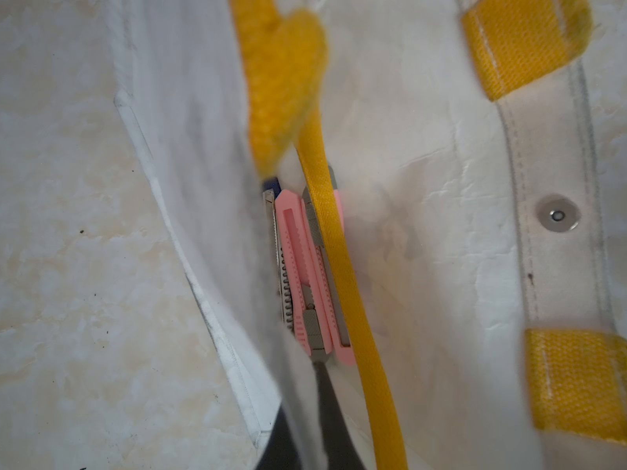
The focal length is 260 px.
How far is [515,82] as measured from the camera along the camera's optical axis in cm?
11.6

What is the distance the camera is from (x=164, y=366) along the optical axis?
275 mm

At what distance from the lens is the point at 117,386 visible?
0.907ft

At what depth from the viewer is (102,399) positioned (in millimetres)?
277

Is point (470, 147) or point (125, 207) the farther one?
point (125, 207)

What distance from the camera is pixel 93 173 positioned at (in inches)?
10.51

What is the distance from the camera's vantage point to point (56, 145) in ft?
0.872

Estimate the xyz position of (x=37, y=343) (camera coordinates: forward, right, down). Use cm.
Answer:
(27.5, -28.9, 10.6)

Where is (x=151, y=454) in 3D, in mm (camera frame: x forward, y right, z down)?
(280, -171, 216)

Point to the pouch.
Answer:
(426, 203)

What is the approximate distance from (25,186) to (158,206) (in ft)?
0.460

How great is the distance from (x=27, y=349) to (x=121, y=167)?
0.205 meters

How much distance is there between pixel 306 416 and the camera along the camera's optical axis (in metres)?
0.107

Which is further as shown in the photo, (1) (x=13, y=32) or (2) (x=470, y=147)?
(1) (x=13, y=32)

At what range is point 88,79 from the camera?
0.862 feet

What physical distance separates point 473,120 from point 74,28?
1.232 ft

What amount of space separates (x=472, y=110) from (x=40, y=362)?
0.433 metres
